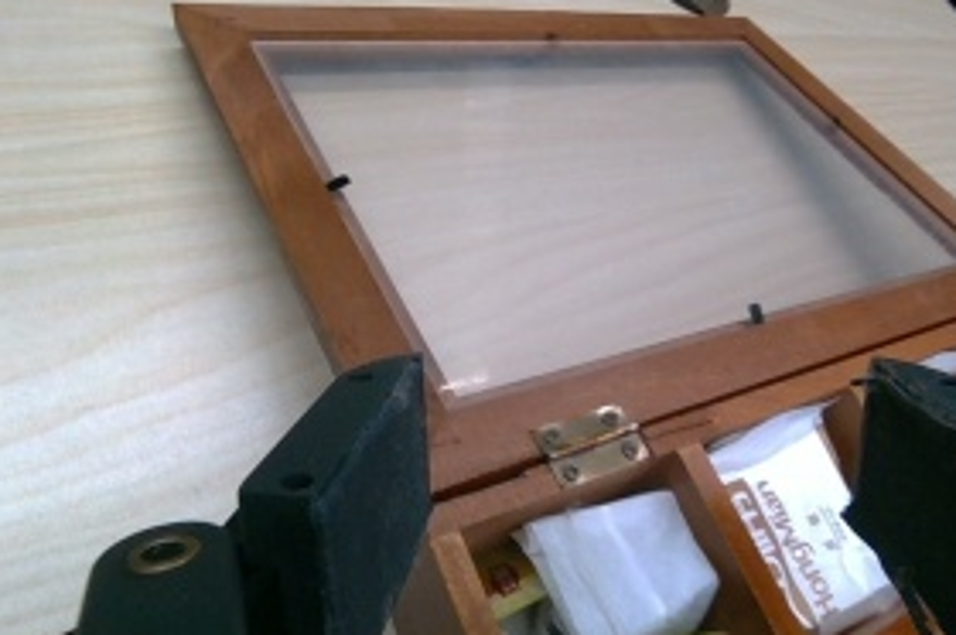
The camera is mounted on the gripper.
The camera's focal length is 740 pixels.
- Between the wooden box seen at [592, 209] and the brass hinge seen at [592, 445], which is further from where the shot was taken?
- The wooden box
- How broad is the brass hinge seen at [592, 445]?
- Approximately 0.013 metres
